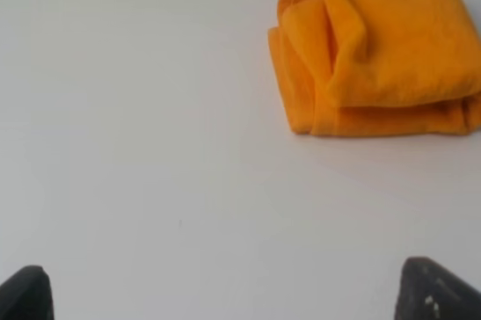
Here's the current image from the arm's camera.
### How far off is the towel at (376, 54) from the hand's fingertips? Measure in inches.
15.5

